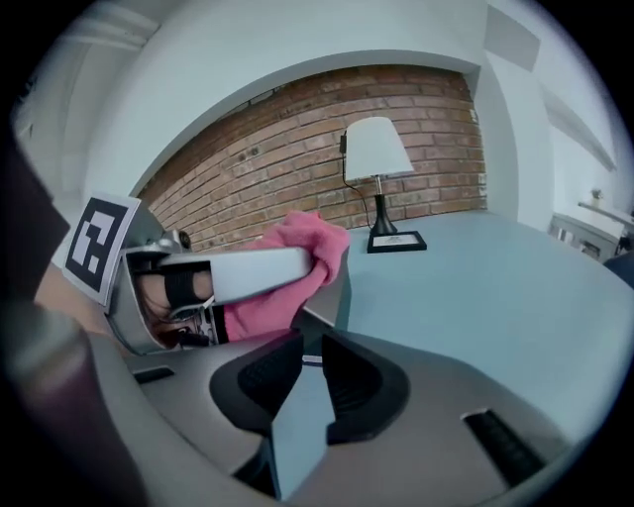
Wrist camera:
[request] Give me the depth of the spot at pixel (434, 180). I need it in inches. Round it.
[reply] about 20 in
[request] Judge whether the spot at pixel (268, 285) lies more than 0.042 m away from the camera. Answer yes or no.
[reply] yes
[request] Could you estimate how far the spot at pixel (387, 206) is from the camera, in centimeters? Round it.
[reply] about 58 cm
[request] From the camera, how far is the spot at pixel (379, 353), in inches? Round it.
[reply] about 3 in
